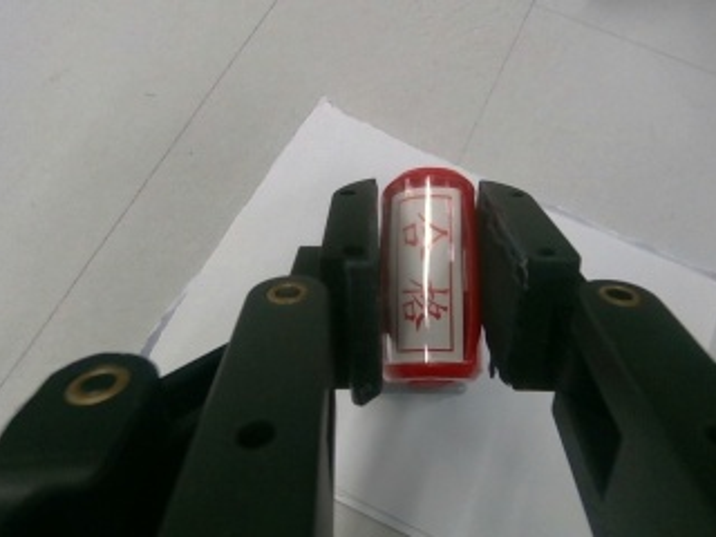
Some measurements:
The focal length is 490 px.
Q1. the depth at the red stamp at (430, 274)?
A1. 0.103 m.

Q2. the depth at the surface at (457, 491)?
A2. 0.130 m.

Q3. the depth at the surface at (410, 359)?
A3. 0.100 m.

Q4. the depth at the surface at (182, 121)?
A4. 0.173 m.

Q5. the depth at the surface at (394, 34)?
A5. 0.185 m.

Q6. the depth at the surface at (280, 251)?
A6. 0.154 m.

